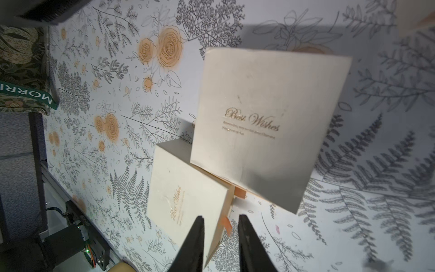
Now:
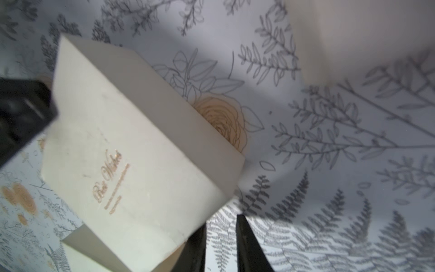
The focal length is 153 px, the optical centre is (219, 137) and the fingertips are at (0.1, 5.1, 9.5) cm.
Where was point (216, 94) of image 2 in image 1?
[314, 44]
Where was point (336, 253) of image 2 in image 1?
[395, 195]
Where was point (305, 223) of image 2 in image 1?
[369, 162]
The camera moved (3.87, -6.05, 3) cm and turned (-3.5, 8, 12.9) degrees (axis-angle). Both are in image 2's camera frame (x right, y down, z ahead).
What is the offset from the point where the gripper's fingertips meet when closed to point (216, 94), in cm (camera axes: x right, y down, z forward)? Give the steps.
Match in image 1: (314, 44)
Lens distortion: small
Corrected for the turn = (314, 44) rotated by (3.5, -8, -12.9) degrees = (267, 21)
Parallax in y = 21 - 94 = -73 px
Pixels from centre = 21 - 137 = -116 px
Depth = (focal length × move down - pixels from centre × move ahead) / parallax = (153 × (-6.05) - (-116) × 3) / (-73) = (-925.65 - (-348)) / (-73) = -577.65 / (-73) = 7.9 cm
Right of the camera = (x - centre x) × depth / focal length = (216 - 219) × 7.9 / 153 = -0.2 cm
Down from the camera = (y - centre y) × depth / focal length = (94 - 137) × 7.9 / 153 = -2.2 cm
Offset = (right, down, depth) - fingertips = (-0.2, -2.2, 7.9) - (0.1, 5.1, 9.5) = (-0.3, -7.3, -1.6) cm
Is that point where the fingertips would close? no
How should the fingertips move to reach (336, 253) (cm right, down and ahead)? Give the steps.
Match in image 1: (395, 195)
Lens distortion: small
Corrected for the turn = (395, 195) rotated by (3.5, -8, -12.9) degrees = (356, 145)
Parallax in y = 145 - 253 = -108 px
Pixels from centre = 145 - 137 = 8 px
Depth = (focal length × move down - pixels from centre × move ahead) / parallax = (153 × (-6.05) - 8 × 3) / (-108) = (-925.65 - 24) / (-108) = -949.65 / (-108) = 8.8 cm
Right of the camera ≈ 6.7 cm
Down from the camera ≈ 6.3 cm
Offset = (right, down, depth) - fingertips = (6.7, 6.3, 8.8) - (0.1, 5.1, 9.5) = (6.6, 1.2, -0.7) cm
Is that point where the fingertips would close? no
